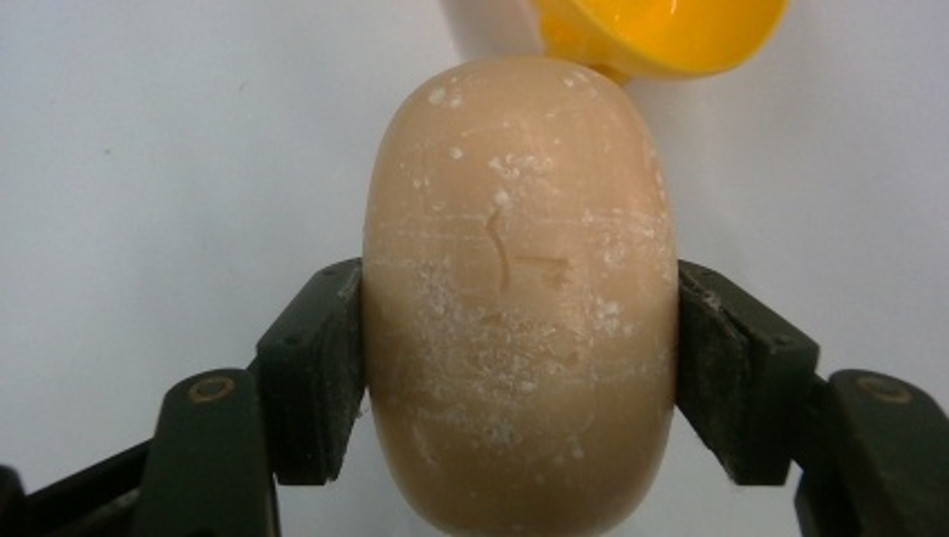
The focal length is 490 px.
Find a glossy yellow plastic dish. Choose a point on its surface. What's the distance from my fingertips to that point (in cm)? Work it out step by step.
Where the fingertips would meet: pixel (512, 296), depth ≈ 11.2 cm
Glossy yellow plastic dish: pixel (641, 30), depth ≈ 15.3 cm
Forward = object depth − fingertip depth = 15.3 − 11.2 = 4.1 cm
Right of the fingertips ≈ 4.4 cm
Down from the fingertips ≈ -8.2 cm
Straight-line distance = √(forward² + right² + down²) = √(4.1² + 4.4² + (-8.2)²) = 10.2 cm
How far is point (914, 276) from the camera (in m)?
0.159
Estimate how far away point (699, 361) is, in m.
0.080
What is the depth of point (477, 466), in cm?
7.4
